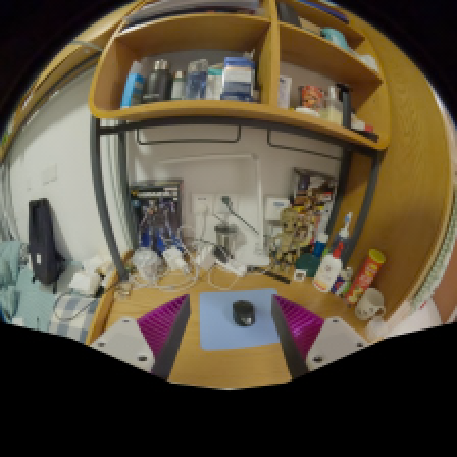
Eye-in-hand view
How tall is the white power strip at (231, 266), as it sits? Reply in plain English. Its top is 4.3 cm up.
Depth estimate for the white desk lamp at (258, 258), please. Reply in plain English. I'd estimate 71.4 cm.
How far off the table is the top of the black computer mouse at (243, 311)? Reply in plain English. It reaches 5.1 cm.
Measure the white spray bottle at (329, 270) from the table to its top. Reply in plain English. It's 18.5 cm tall.
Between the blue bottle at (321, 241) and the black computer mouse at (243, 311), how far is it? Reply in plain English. Straight line: 44.9 cm.
